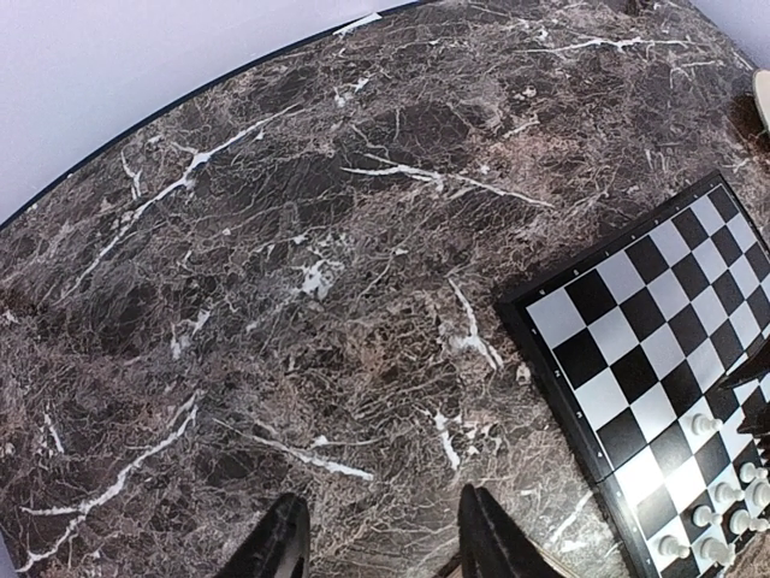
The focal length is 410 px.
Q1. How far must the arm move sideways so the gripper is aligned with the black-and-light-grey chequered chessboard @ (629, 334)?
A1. Around 17.6 cm to the right.

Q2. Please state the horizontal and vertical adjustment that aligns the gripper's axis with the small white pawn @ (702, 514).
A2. The gripper should go 23.2 cm to the right and 14.1 cm down.

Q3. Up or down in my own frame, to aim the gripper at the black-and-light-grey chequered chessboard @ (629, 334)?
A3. Move the gripper down.

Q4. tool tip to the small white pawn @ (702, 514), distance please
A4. 27.7 cm from the fingertips.

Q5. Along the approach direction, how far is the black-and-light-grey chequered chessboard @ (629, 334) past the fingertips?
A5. I'd say 15.6 cm.

